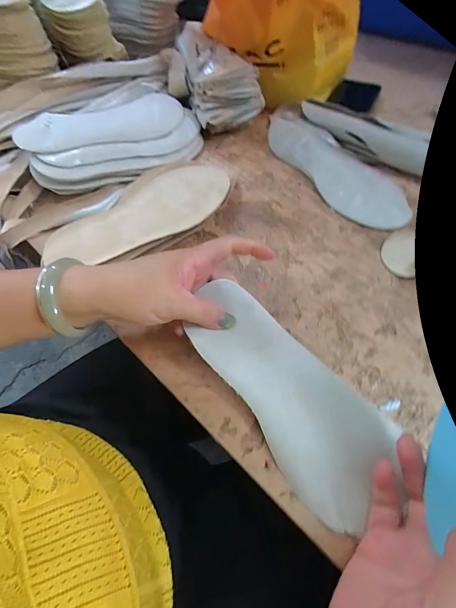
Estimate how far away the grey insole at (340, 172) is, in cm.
41.3
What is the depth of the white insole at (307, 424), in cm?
25.5
